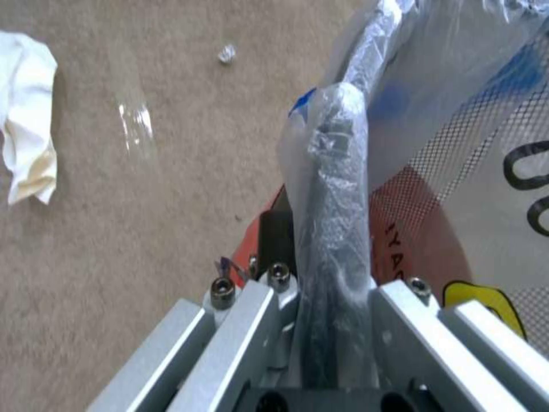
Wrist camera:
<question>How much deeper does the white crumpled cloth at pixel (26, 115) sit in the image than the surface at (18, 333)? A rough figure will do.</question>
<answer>50 millimetres</answer>
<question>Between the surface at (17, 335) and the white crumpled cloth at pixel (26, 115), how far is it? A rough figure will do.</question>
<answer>215 millimetres</answer>
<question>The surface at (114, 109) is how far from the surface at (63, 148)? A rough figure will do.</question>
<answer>86 millimetres</answer>
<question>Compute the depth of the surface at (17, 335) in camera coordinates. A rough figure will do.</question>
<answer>326 millimetres</answer>
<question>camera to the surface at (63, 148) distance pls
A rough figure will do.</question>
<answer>409 millimetres</answer>
